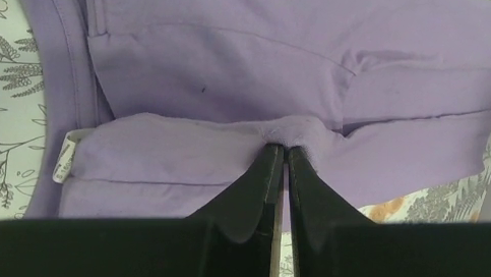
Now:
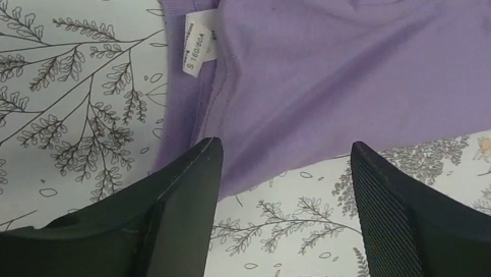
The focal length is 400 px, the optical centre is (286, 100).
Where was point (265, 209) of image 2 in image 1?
hidden
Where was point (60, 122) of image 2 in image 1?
out of view
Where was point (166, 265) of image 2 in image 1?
on the gripper
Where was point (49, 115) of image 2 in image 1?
out of view
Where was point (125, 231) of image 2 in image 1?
on the gripper
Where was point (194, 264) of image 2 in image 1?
on the gripper
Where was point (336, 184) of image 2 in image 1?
hidden
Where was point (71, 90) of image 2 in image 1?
out of view
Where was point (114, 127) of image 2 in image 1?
out of view
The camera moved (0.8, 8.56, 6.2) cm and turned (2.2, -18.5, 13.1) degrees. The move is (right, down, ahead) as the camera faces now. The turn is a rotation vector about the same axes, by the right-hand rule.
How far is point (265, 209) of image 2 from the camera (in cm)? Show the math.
In image 1: hidden, so can't triangulate
Depth by eye ≈ 23.3 cm
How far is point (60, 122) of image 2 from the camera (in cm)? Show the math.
In image 1: out of view, so can't triangulate
Depth by eye ≈ 17.9 cm
